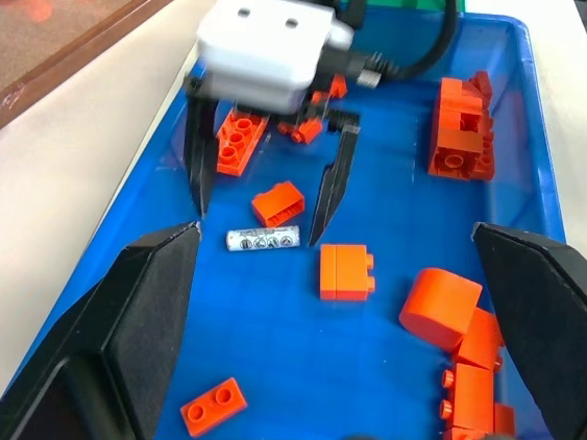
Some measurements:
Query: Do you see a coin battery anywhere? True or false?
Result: False.
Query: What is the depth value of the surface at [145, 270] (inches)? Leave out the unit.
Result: 2.8
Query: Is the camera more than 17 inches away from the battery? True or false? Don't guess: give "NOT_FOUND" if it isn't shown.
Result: False.
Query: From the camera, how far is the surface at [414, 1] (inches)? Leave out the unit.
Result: 12.1
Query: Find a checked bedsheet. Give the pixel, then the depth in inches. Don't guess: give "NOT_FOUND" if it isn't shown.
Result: NOT_FOUND
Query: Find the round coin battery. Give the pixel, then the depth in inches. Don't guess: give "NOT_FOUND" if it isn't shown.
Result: NOT_FOUND
